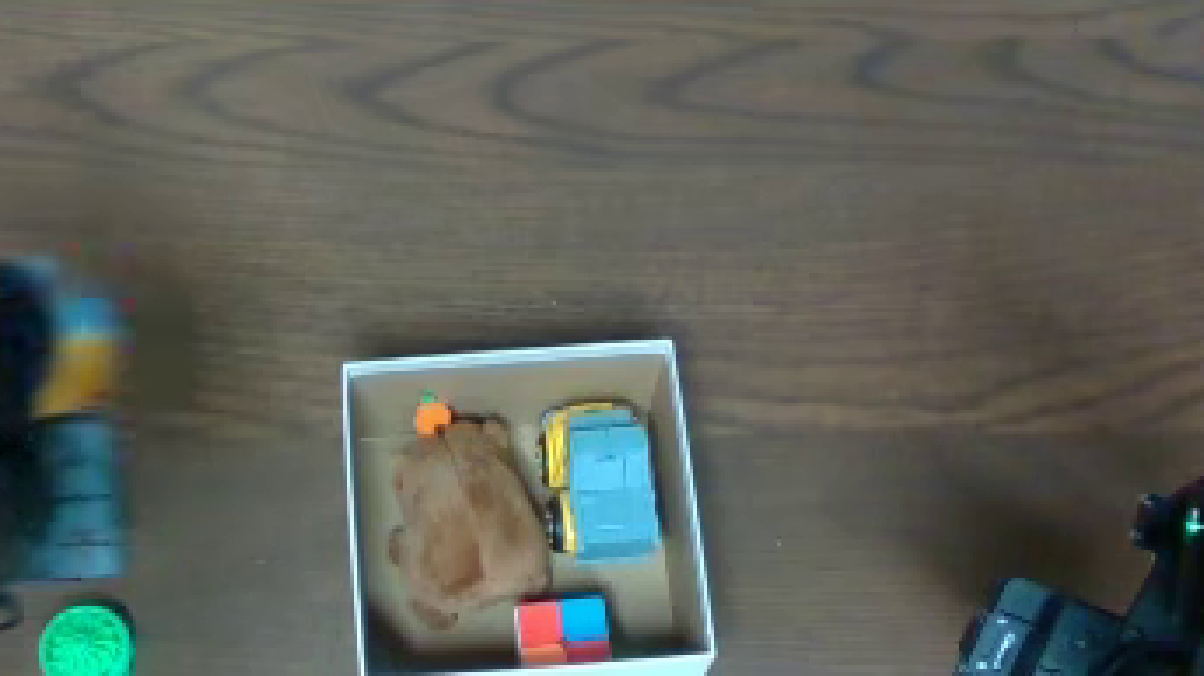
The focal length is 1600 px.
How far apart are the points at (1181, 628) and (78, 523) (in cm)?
42.4
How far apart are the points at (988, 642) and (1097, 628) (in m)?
0.045
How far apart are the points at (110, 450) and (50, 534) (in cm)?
4.1
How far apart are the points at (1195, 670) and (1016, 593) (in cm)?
8.9
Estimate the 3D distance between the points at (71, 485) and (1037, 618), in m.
0.417
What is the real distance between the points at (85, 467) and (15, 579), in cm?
5.5
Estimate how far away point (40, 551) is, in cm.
64.1
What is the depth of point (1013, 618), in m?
0.697
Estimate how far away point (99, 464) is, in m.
0.639
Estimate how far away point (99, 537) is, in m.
0.644
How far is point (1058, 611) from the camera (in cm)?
68.0
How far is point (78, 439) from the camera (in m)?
0.639
